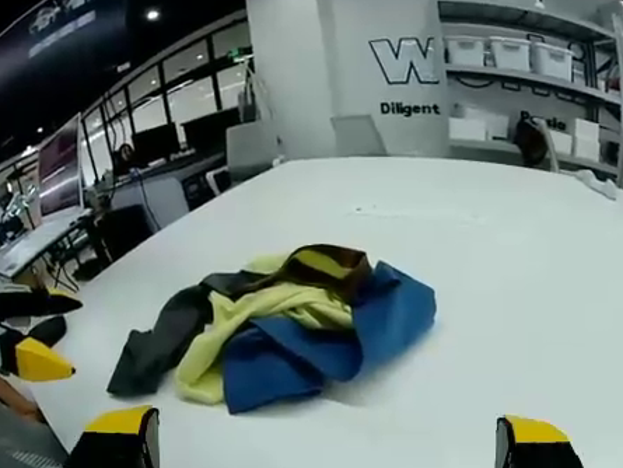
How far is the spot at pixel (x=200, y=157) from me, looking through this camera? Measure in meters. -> Roughly 2.38 meters from the viewpoint.
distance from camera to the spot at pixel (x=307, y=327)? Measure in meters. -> Estimated at 0.26 meters.
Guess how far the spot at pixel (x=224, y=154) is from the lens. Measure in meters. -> I'd estimate 2.40 meters.
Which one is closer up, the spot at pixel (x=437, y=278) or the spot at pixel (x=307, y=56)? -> The spot at pixel (x=437, y=278).
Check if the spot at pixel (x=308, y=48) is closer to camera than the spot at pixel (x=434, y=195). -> no
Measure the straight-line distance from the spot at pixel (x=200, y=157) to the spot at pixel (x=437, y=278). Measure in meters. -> I get 2.44 meters.
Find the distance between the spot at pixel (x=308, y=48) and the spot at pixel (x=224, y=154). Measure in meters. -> About 1.21 meters, straight-line.
